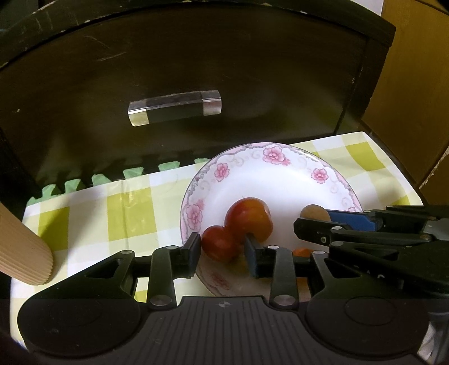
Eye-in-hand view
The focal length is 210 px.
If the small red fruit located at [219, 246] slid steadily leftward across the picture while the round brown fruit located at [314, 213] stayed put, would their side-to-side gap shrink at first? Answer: No.
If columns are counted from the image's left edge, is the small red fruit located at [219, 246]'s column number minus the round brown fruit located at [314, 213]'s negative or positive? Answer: Negative.
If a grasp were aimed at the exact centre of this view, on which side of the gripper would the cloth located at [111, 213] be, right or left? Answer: Left.
